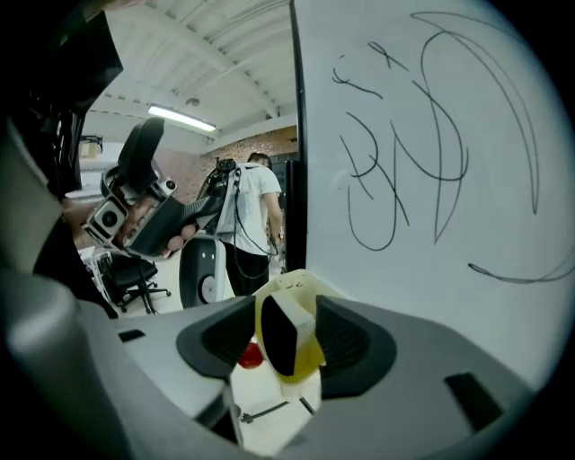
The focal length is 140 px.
Which of point 247,115 and point 377,134 is at the greater distance from the camera?
point 247,115
I want to know how far point 357,199 is from the camera. (in m)
0.120
Say which is nearer to the lens: point 181,136 or point 354,254.
point 354,254
which one closer to camera, point 286,113 or point 187,224?
point 187,224
Estimate how far point 286,113 lies from point 357,199 in the physical scene. (in m)
2.918
